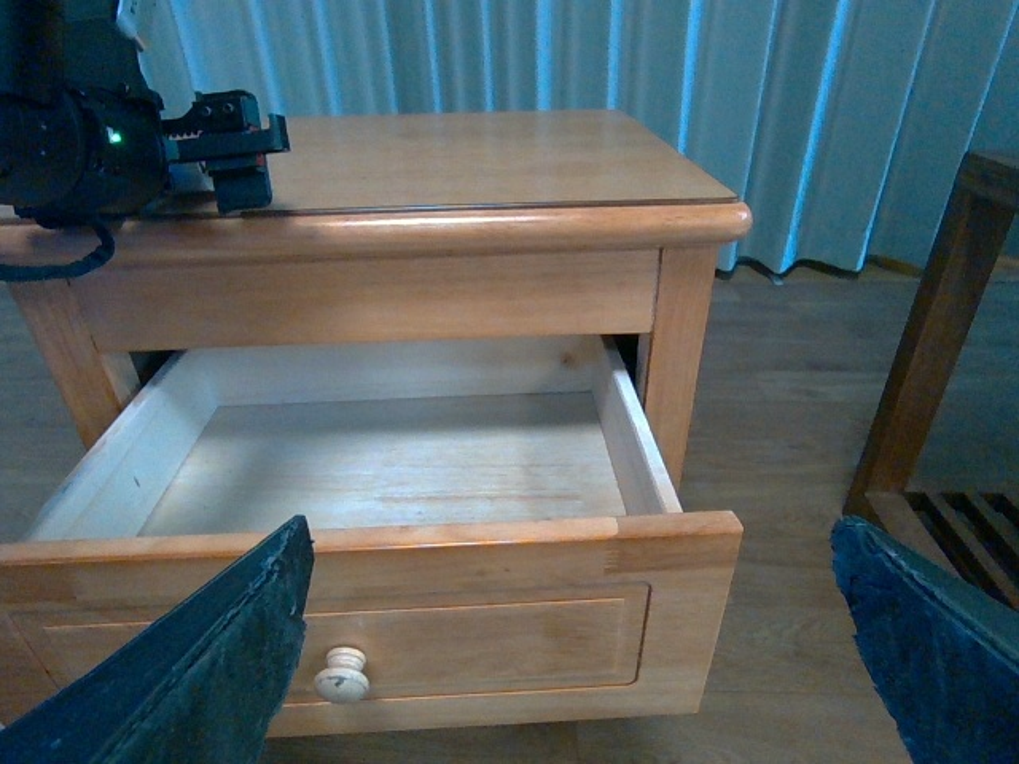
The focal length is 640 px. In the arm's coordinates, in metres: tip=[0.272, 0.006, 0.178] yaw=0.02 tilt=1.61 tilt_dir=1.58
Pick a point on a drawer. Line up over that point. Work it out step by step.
Drawer: pixel (515, 565)
Where the gripper would land: below the picture
Gap right in the picture ≈ -0.010 m
Gap up in the picture ≈ 0.134 m
Picture right, in the arm's axes = (cos(yaw), sin(yaw)) = (cos(0.02), sin(0.02)) = (1.000, 0.020)
Picture up, in the arm's axes = (-sin(yaw), cos(yaw)) = (-0.020, 1.000)
Move = gap right × picture right + gap up × picture up = -0.010 × (1.000, 0.020) + 0.134 × (-0.020, 1.000) = (-0.013, 0.134) m
Goal = tip + move = (0.272, 0.006) + (-0.013, 0.134) = (0.259, 0.140) m
Length of the move = √((-0.013)² + 0.134²) = 0.135 m
Lined up to begin with (within 0.02 m)? 0.135 ≥ 0.02, so no
